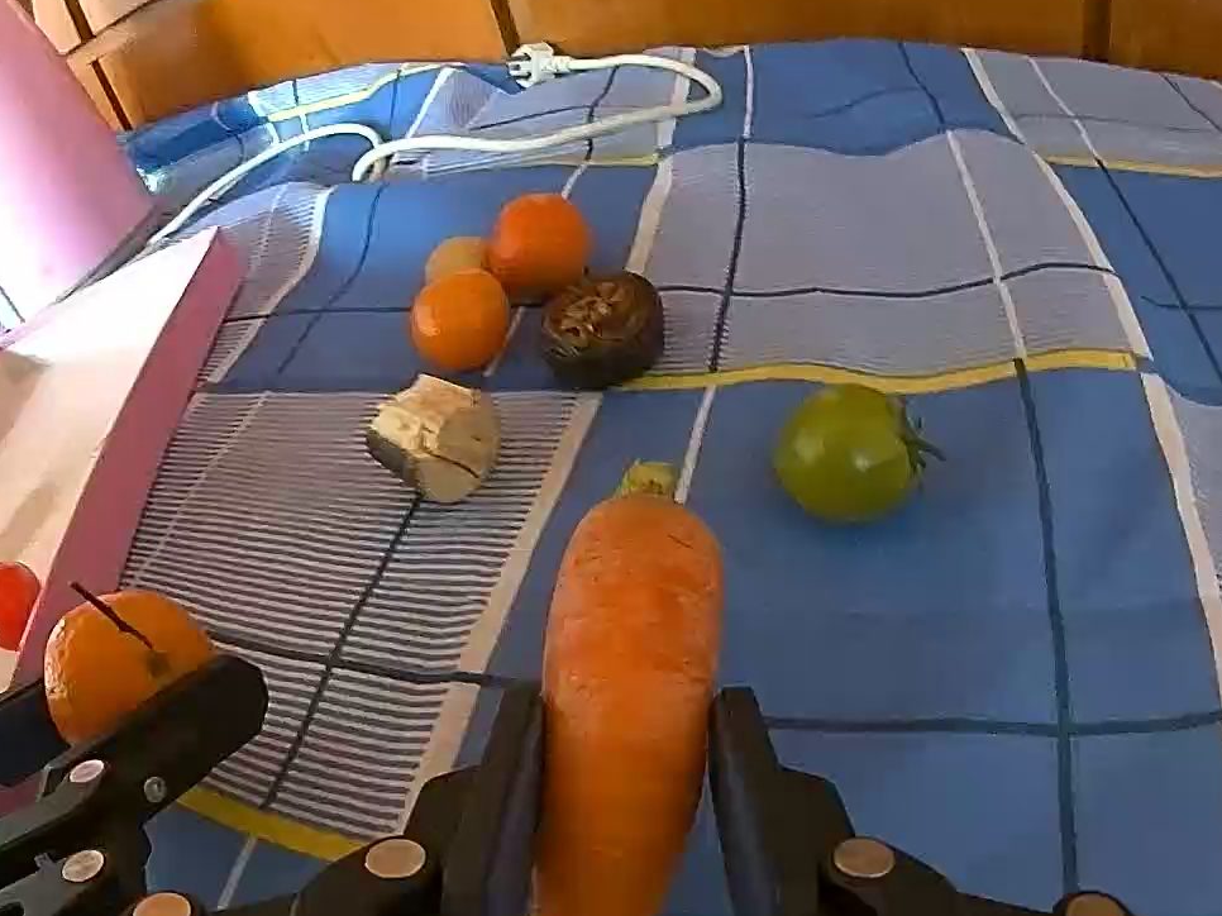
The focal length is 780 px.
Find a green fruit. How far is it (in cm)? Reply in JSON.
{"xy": [849, 454], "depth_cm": 16.7}
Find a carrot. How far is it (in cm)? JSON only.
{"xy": [631, 631], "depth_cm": 11.5}
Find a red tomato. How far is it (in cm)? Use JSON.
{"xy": [6, 597], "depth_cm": 19.2}
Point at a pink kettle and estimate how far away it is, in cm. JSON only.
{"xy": [34, 198], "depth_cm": 35.4}
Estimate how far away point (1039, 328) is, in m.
0.21
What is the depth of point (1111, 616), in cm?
14.5
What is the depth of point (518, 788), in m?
0.09
